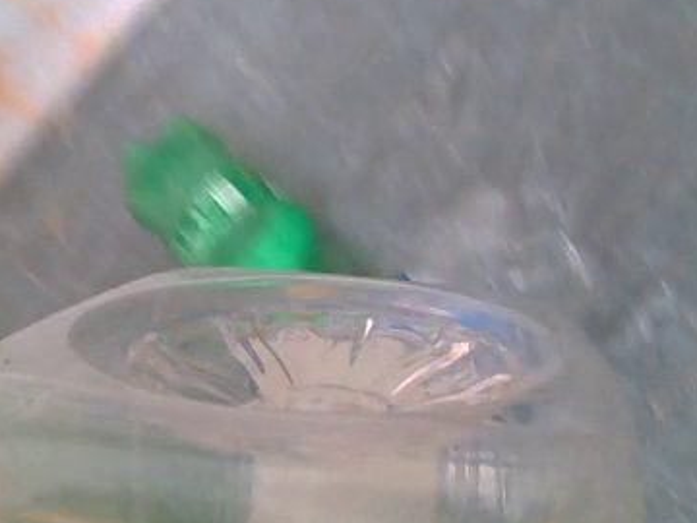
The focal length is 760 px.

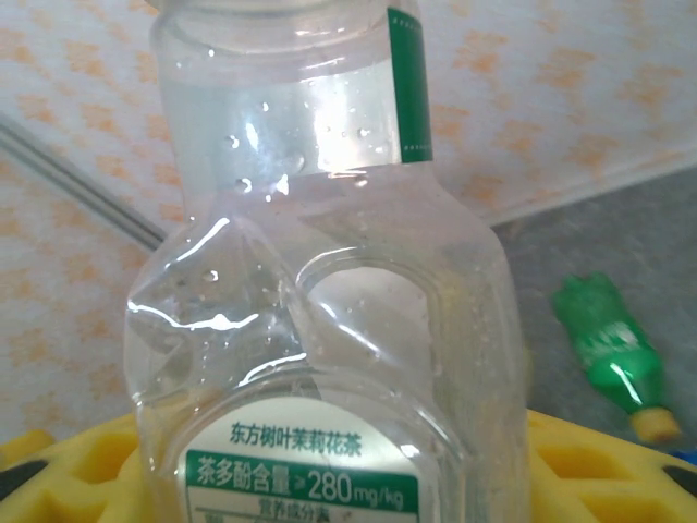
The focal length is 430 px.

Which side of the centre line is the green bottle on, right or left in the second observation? right
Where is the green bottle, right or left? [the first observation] left
